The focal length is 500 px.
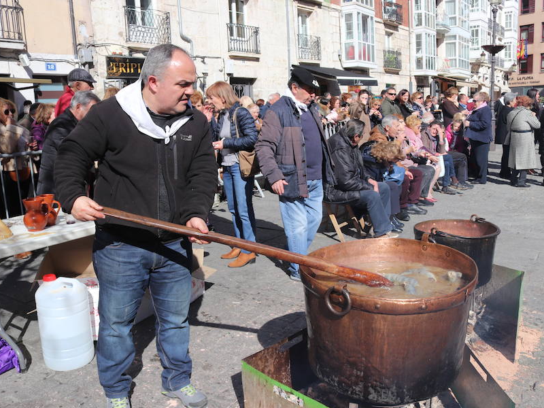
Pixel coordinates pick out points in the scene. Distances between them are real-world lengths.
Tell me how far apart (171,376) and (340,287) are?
54.1 inches

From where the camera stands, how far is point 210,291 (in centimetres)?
479

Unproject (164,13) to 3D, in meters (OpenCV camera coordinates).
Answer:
(-3.65, -6.44, 17.10)

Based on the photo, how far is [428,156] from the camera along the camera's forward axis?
28.9 ft

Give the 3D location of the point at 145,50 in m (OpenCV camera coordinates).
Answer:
(-4.15, -5.05, 16.62)

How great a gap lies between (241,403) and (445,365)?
4.18 ft

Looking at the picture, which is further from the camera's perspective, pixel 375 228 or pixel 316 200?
pixel 375 228

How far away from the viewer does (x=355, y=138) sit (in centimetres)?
598

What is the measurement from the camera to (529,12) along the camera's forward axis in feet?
181

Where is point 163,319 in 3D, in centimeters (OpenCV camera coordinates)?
(-63, 67, 291)

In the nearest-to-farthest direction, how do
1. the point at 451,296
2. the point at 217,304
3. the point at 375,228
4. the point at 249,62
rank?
the point at 451,296 < the point at 217,304 < the point at 375,228 < the point at 249,62

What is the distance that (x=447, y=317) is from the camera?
7.32 feet

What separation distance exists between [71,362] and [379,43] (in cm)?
2952

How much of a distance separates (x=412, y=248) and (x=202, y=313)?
2027 millimetres

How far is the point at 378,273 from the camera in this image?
8.99 feet

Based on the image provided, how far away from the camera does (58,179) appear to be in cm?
255

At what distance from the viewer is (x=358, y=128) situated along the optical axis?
5971mm

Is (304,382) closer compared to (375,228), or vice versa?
(304,382)

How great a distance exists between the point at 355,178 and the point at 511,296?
2.71 meters

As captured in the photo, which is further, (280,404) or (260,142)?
(260,142)

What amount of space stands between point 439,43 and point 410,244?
4062 cm

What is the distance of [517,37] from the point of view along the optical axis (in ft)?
175

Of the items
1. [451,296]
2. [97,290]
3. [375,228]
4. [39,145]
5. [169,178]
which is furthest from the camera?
[39,145]
